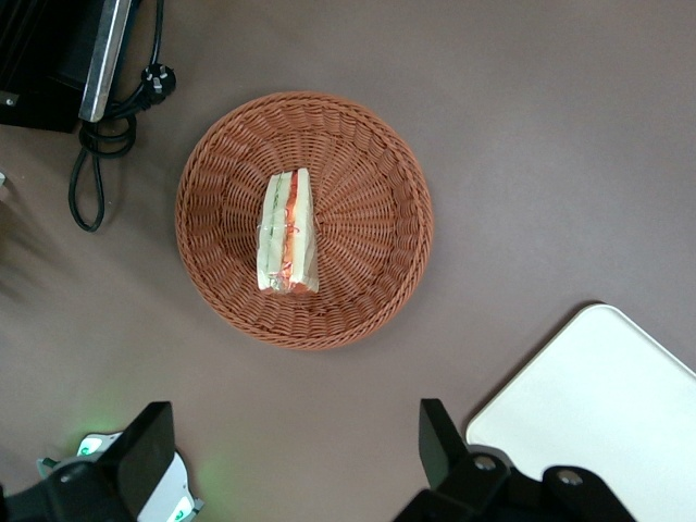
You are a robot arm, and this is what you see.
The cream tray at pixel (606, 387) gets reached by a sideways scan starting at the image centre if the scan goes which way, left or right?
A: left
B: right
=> B
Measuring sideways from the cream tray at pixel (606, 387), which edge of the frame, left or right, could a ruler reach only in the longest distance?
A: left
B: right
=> A
